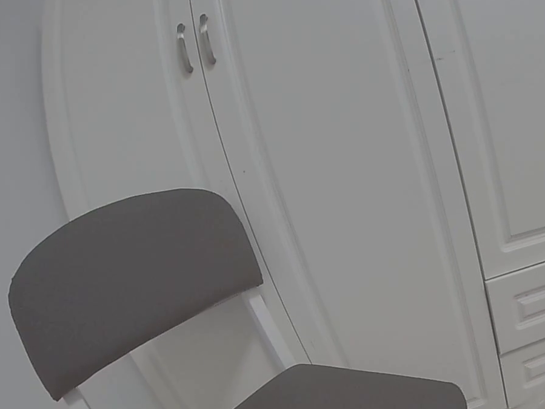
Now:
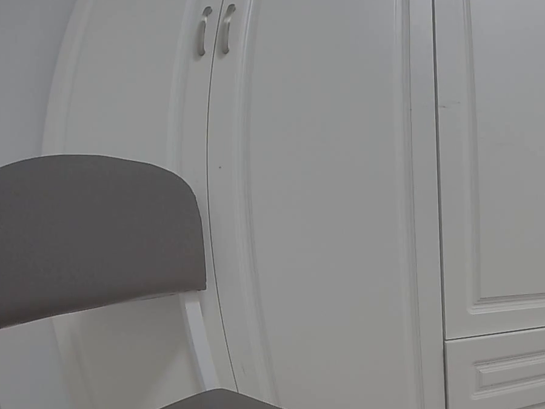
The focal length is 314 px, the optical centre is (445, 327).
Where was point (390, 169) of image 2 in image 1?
[403, 132]
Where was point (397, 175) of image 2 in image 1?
[411, 136]
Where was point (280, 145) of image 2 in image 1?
[293, 136]
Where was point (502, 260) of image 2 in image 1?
[525, 195]
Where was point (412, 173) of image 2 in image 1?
[424, 131]
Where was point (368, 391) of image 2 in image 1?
[424, 338]
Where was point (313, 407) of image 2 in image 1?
[379, 361]
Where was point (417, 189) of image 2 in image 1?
[432, 145]
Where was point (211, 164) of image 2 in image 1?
[234, 170]
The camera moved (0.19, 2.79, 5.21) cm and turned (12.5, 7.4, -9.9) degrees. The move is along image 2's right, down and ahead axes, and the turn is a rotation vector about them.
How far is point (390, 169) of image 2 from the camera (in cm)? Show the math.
Same point in image 1: (403, 132)
Lens distortion: too large to triangulate
Depth ≈ 50.0 cm
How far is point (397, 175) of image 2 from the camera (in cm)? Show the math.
Same point in image 1: (411, 136)
Lens distortion: too large to triangulate
Depth ≈ 50.6 cm
